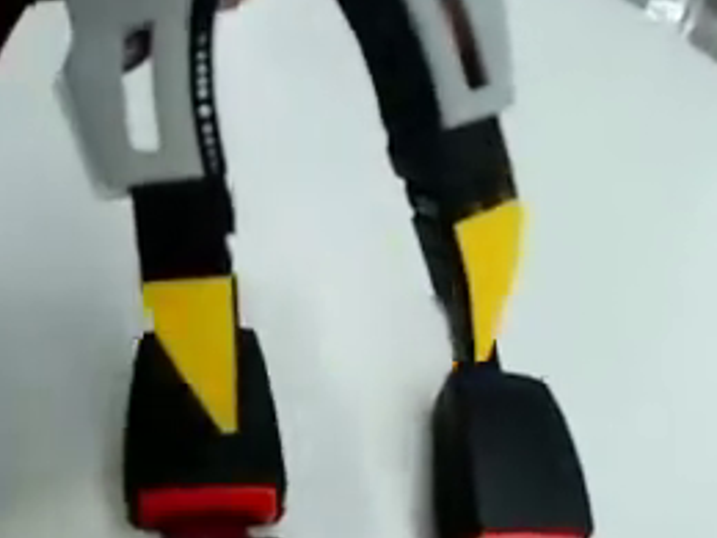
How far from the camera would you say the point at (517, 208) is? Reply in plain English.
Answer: Estimated at 0.143m.
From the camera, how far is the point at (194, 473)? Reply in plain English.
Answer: I'd estimate 0.153m.
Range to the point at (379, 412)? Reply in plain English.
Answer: Close to 0.222m.
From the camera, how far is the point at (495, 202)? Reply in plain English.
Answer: That's 0.140m.
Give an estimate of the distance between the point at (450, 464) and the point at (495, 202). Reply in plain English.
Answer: ~0.097m
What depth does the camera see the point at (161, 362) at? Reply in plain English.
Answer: About 0.180m from the camera.
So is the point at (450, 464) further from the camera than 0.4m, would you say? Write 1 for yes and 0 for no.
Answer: 0
